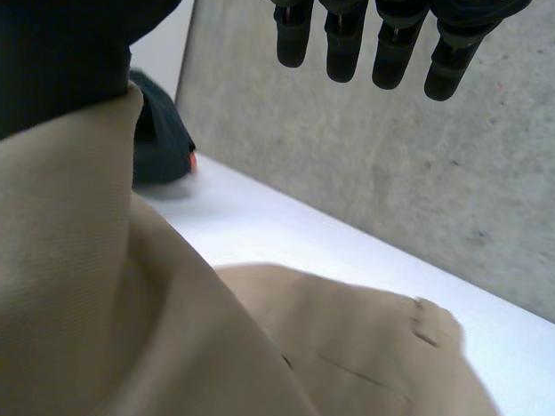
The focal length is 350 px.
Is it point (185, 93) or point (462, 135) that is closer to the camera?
point (462, 135)

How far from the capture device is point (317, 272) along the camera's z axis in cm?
41.5

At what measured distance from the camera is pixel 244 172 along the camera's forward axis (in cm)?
81.9

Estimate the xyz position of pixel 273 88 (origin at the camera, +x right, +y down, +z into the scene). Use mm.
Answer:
(-9, -258, 753)

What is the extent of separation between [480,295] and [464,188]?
0.163 metres

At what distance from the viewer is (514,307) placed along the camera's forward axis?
1.665 ft

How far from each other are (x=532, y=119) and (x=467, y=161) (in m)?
0.098

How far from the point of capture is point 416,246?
1.958 feet

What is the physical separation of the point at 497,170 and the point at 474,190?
4.3 centimetres

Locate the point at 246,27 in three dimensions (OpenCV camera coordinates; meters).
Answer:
(-0.069, -0.409, 0.786)

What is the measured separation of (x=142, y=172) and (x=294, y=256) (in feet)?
0.772

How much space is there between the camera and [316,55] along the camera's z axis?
686 millimetres

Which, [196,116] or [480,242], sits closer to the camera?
[480,242]

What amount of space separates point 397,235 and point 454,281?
120mm

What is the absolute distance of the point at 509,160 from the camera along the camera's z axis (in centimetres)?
50.9

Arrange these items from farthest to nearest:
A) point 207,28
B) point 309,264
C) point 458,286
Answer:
point 207,28
point 458,286
point 309,264

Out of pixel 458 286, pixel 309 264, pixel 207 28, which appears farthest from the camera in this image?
pixel 207 28

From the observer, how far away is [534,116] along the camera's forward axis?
0.487 meters

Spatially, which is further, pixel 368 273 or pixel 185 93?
pixel 185 93

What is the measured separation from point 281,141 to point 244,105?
13.9 cm

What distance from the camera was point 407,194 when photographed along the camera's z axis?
59.9 cm

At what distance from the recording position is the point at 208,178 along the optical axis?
702 millimetres

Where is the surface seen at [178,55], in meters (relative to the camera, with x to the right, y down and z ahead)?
(-0.254, -0.390, 0.890)
